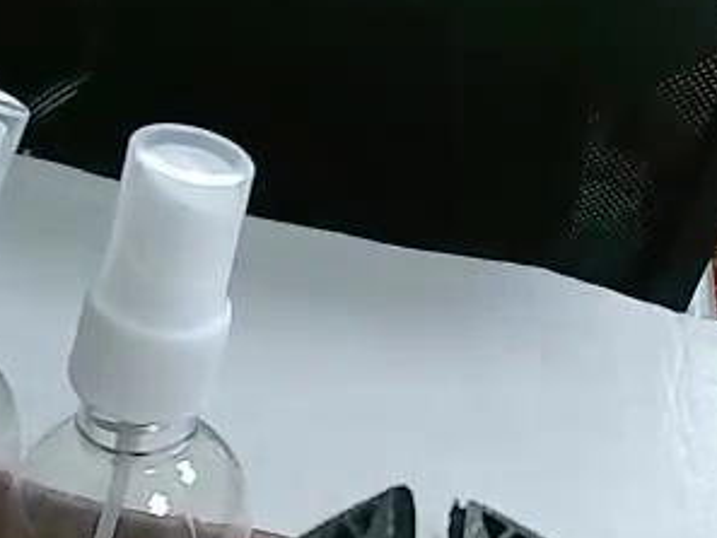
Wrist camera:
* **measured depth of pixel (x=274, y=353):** 40.2cm
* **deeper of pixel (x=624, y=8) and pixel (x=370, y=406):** pixel (x=624, y=8)
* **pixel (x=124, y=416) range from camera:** 18.4cm
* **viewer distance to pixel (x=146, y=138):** 16.8cm
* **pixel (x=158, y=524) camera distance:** 19.5cm
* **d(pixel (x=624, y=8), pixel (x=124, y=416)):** 41.4cm
